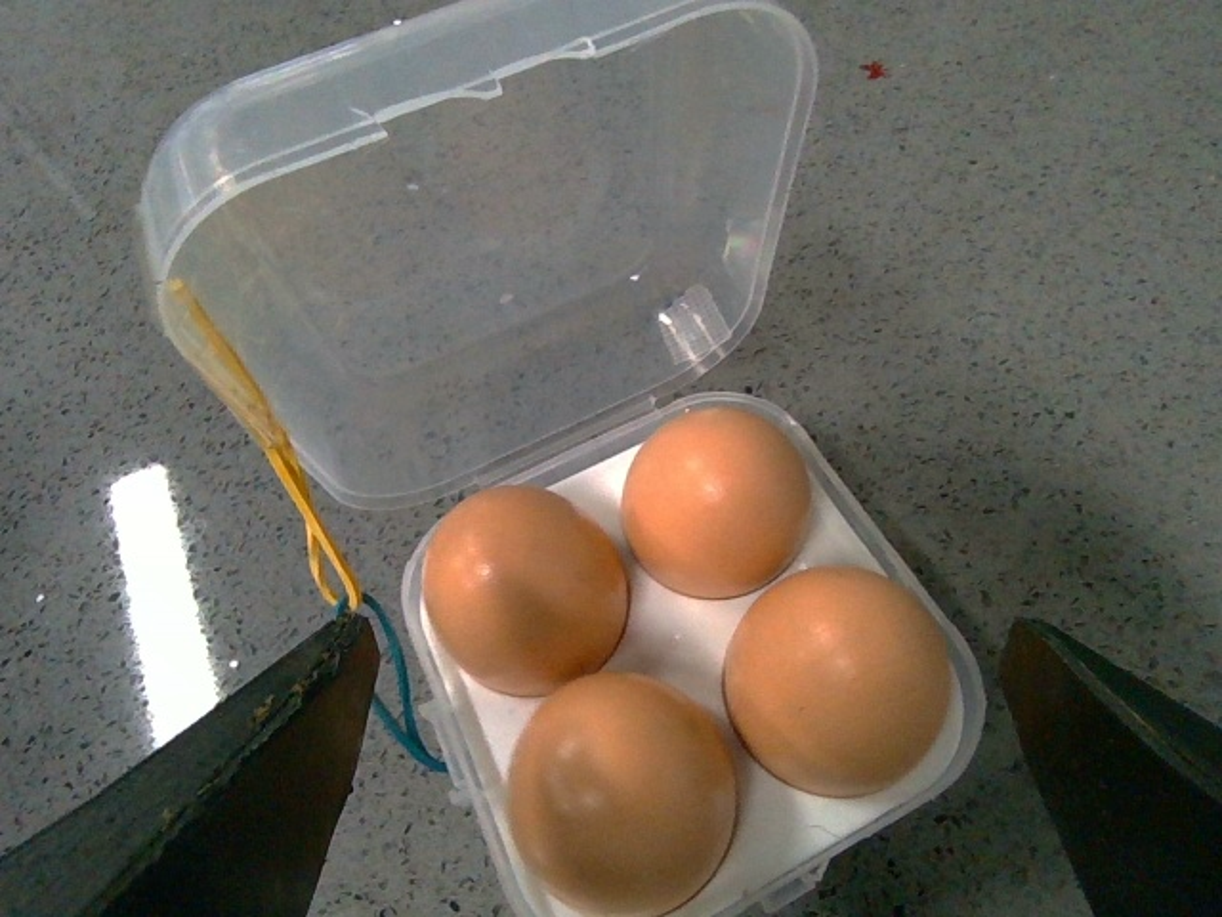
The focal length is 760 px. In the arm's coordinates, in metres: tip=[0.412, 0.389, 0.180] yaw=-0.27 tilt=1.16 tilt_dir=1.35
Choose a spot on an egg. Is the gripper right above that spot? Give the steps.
Egg: at (837, 679)
Going straight down, the gripper lands at: (678, 722)
Offset right in the image ≈ 0.027 m
Offset up in the image ≈ 0.007 m
Image right, in the arm's axes = (cos(yaw), sin(yaw)) = (cos(-0.27), sin(-0.27)) = (0.964, -0.267)
Image up, in the arm's axes = (-sin(yaw), cos(yaw)) = (0.267, 0.964)
Move = offset right × image right + offset up × image up = 0.027 × (0.964, -0.267) + 0.007 × (0.267, 0.964) = (0.028, 0.000) m
Target = tip + move = (0.412, 0.389) + (0.028, 0.000) = (0.440, 0.389) m
Length of the move = √(0.028² + 0.000²) = 0.028 m
Lined up (within 0.02 m)? 0.028 ≥ 0.02, so no
